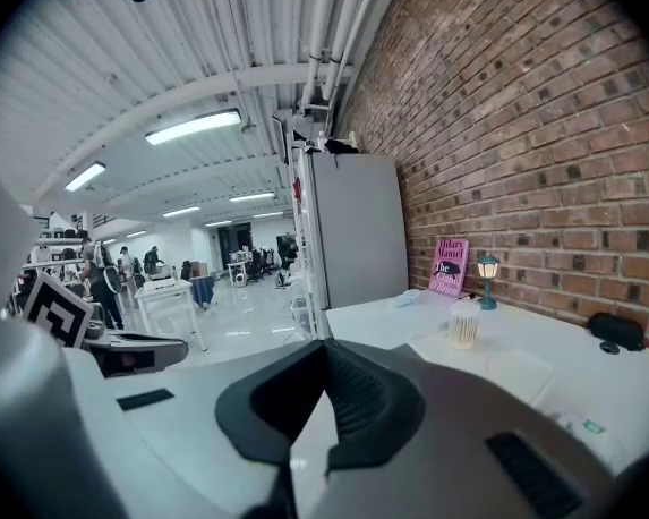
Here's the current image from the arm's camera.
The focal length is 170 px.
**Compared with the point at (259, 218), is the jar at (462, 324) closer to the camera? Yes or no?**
yes

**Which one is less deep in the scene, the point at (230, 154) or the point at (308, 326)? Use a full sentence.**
Checking the point at (230, 154) against the point at (308, 326), the one with less depth is the point at (308, 326).

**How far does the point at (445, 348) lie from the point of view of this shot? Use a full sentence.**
Relative to the camera, the point at (445, 348) sits at a depth of 0.25 meters.

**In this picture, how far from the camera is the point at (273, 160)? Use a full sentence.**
In camera coordinates, the point at (273, 160) has a depth of 3.02 meters.

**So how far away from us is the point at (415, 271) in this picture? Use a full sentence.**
From where the picture was taken, the point at (415, 271) is about 0.98 meters away.

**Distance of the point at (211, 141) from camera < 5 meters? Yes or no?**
yes

